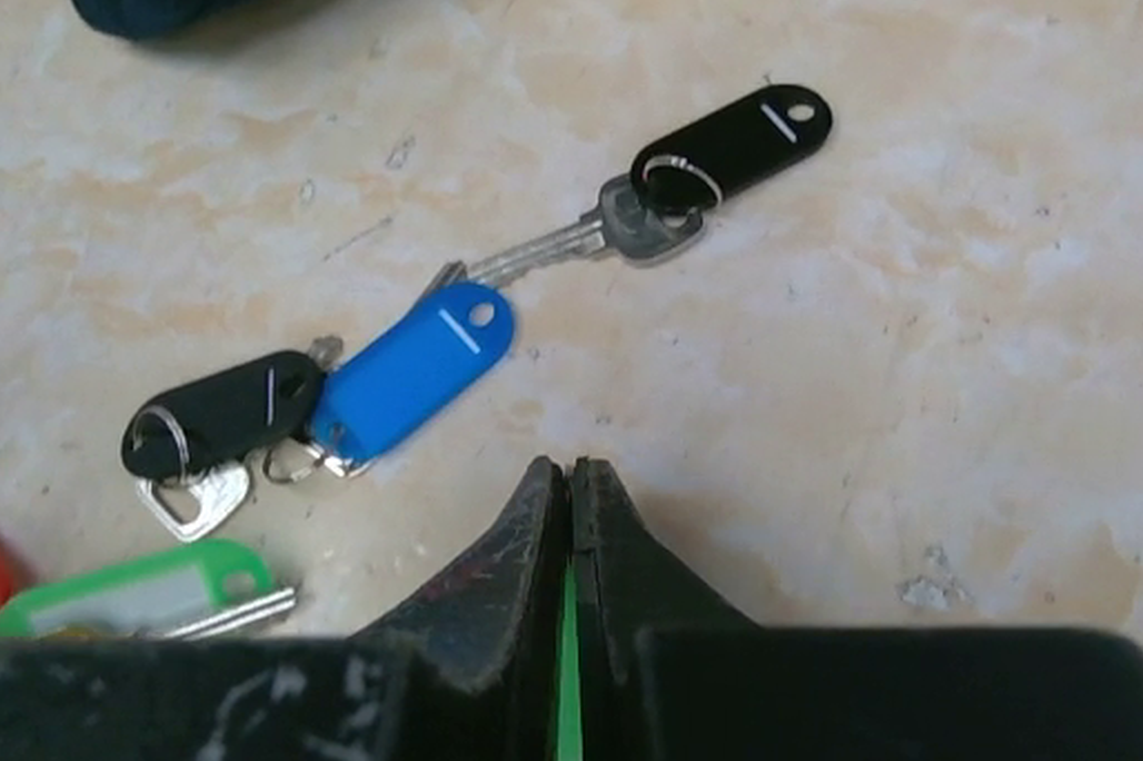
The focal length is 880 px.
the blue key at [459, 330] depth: 18.7 cm
